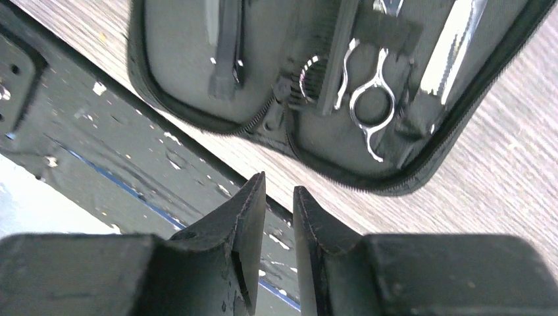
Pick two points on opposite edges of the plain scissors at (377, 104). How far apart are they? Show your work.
Real size ≈ 2.4 cm
Edge pixels: (349, 104), (395, 104)
Size in pixels = 395 - 349 = 46 px
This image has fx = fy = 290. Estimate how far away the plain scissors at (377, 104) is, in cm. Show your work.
Depth = focal length * real size / size in pixels = 290 * 2.4 / 46 = 15.1 cm
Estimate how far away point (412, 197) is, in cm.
19.2
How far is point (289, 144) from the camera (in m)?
0.18
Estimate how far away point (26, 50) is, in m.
0.18
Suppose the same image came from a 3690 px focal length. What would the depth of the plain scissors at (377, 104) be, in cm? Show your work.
Depth = focal length * real size / size in pixels = 3690 * 2.4 / 46 = 192.5 cm
